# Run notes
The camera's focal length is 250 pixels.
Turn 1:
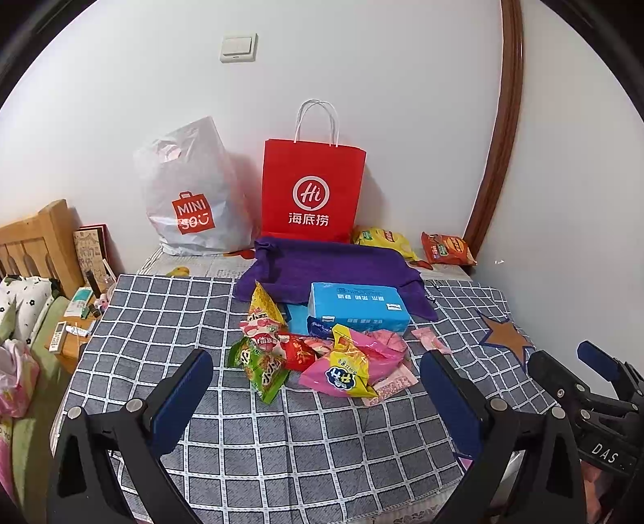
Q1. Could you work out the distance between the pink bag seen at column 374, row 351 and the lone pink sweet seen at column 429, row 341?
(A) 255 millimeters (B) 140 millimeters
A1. B

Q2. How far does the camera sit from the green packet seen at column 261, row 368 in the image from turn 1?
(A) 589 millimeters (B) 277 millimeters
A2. B

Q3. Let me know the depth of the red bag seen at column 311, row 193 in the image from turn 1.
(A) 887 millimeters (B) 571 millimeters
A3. B

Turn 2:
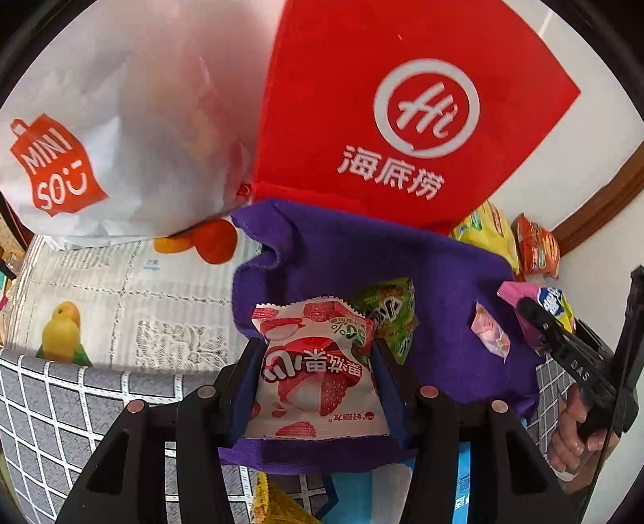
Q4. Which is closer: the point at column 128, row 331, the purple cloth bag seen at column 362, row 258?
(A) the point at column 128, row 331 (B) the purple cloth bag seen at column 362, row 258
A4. A

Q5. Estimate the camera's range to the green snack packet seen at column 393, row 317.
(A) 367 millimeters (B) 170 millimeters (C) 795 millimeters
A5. B

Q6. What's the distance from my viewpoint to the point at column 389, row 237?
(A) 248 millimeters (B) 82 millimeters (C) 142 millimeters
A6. A

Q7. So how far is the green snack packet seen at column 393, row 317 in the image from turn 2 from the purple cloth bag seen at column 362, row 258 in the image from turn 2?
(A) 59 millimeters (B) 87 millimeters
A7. B

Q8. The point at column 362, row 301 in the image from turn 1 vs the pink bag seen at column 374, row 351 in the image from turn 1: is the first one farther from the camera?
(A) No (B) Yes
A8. B

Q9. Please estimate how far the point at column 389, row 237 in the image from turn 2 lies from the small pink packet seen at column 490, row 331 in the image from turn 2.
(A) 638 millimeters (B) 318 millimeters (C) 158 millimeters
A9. C

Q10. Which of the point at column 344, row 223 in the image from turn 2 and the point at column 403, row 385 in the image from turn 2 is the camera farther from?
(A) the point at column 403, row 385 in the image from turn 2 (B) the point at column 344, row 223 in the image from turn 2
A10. B

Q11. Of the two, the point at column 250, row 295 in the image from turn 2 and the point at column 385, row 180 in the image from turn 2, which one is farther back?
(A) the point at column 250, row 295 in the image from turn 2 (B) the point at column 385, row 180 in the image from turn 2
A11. B

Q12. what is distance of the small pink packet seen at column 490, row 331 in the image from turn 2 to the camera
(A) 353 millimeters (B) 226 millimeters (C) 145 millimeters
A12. B

